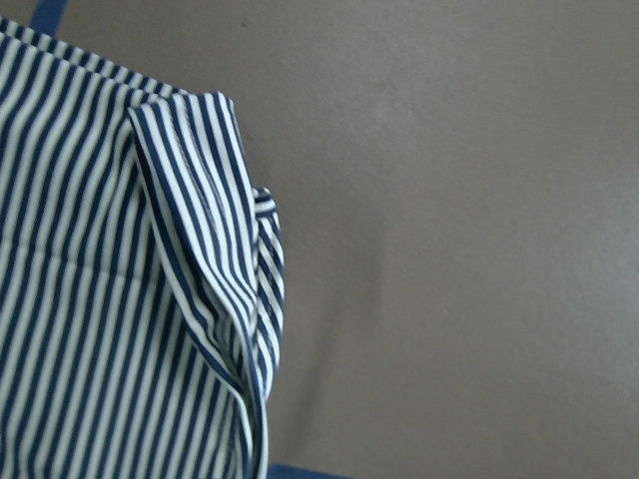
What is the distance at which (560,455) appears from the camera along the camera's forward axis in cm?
23.8

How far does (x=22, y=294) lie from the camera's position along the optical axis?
0.169 meters

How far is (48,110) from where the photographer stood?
0.174 meters

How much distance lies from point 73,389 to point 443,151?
0.191 meters

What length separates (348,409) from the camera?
20.9 cm

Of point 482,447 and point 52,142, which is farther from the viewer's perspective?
point 482,447

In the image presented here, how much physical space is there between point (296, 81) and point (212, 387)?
0.137m

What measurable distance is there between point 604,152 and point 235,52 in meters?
0.203

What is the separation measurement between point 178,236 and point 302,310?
6.5 cm

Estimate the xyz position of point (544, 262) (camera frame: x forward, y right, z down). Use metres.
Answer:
(0.240, 0.117, 0.013)

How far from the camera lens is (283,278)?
203mm

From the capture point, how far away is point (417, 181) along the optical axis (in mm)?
223

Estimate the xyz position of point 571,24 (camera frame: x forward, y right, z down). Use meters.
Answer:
(0.251, 0.137, -0.117)

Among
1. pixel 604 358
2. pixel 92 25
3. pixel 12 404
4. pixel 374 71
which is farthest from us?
pixel 604 358

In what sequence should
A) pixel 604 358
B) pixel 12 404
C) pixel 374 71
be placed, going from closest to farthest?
1. pixel 12 404
2. pixel 374 71
3. pixel 604 358

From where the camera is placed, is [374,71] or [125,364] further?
[374,71]

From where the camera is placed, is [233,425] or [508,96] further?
[508,96]

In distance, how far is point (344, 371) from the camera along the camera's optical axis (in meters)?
0.209

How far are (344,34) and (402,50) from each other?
0.030m

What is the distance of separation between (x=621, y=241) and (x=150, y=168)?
0.246m

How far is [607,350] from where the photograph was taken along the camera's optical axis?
24.9 centimetres

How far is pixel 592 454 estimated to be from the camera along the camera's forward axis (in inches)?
9.59

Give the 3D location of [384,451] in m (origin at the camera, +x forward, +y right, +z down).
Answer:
(0.213, 0.030, 0.099)
